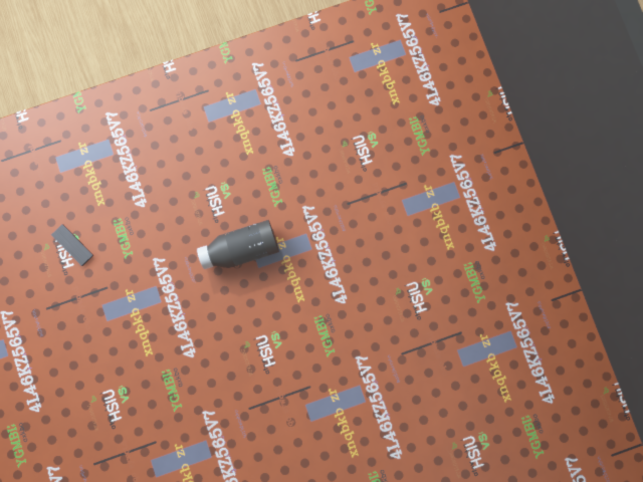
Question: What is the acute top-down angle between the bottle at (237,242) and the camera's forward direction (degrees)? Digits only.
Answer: 73

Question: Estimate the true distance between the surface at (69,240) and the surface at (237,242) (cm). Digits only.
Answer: 24.2

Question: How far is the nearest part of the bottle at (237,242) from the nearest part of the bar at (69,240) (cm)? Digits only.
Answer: 15.1

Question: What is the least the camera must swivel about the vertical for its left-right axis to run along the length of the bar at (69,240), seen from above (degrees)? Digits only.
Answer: 45

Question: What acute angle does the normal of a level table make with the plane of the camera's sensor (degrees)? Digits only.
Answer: 85

